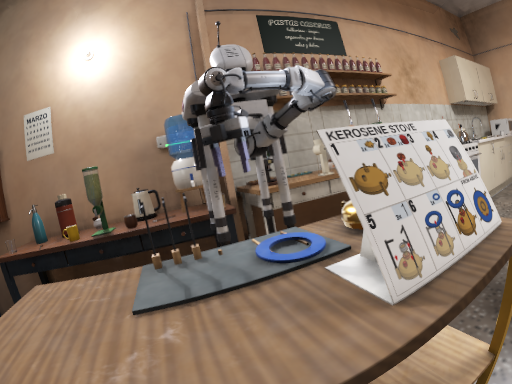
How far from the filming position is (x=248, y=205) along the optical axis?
7.244 ft

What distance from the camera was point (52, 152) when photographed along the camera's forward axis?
1745mm

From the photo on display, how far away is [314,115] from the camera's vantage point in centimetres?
245.0

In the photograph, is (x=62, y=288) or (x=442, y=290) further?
(x=62, y=288)

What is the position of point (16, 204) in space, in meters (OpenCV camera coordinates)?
(-2.118, 0.111, 1.647)

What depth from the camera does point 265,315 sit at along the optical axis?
0.373m

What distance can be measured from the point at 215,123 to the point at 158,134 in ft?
5.374

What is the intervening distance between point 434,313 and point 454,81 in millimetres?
4331

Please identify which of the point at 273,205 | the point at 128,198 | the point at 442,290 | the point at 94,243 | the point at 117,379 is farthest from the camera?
the point at 128,198

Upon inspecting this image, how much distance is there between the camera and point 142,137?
199.5 cm

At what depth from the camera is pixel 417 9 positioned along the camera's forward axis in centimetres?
300.3

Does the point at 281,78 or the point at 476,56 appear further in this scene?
the point at 476,56

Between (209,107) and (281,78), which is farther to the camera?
(281,78)

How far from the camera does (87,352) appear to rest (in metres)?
0.295

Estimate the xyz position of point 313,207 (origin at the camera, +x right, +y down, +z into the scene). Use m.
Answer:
(0.554, 0.149, 2.496)

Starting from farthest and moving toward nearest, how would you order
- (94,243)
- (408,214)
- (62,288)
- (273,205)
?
(273,205) > (94,243) > (62,288) > (408,214)

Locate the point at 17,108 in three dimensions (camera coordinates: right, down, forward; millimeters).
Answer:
(-2148, -752, 1595)

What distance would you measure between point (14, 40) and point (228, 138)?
2.822 m

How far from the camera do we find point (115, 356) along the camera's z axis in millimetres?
291

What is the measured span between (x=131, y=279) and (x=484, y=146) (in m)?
4.190

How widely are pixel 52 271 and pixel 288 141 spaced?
8.144 feet

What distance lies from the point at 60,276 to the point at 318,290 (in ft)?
7.783

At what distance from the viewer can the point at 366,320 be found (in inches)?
11.91
